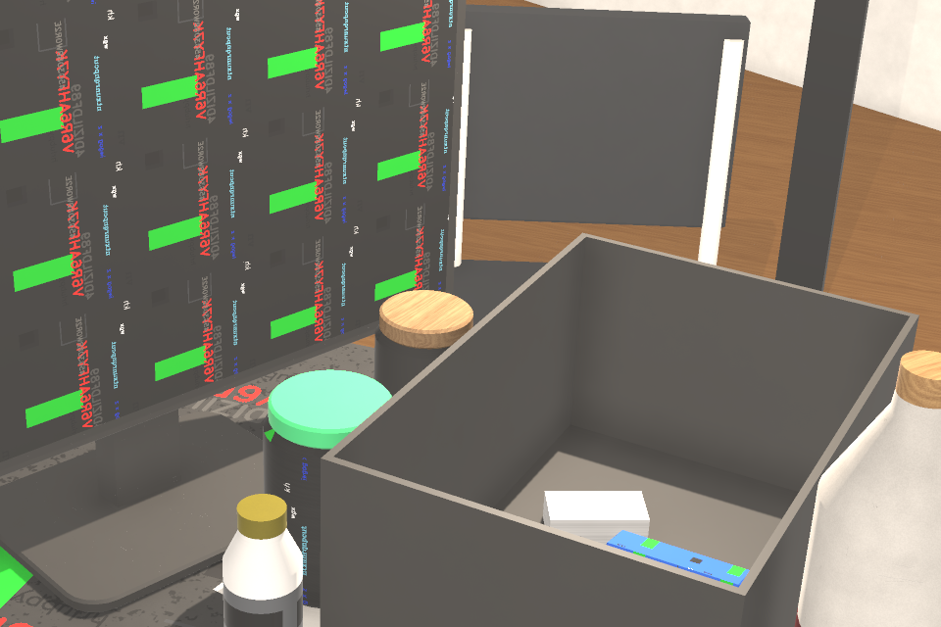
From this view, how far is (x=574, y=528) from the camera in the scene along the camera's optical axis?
1.185m

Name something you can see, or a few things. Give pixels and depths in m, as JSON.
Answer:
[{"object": "block", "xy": [596, 513], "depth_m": 1.190}]

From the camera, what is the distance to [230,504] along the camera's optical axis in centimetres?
120.6

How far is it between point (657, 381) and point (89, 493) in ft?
1.434

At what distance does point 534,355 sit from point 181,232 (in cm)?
27.7

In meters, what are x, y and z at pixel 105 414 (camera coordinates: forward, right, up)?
(1.143, -0.252, -0.070)

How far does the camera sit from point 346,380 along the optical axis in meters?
1.110

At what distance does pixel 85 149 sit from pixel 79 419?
0.194 meters

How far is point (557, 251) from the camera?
3.619 metres

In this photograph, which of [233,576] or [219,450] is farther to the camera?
[219,450]

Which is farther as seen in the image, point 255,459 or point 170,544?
point 255,459

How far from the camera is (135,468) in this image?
119.4 cm

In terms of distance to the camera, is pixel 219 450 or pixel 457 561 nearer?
pixel 457 561

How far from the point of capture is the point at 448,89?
1262mm

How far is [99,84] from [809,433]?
0.577 m

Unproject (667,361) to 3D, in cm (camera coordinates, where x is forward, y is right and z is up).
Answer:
(127.7, 15.1, -3.7)

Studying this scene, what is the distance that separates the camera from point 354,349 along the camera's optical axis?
4.746ft

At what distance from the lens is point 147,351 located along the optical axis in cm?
114.9
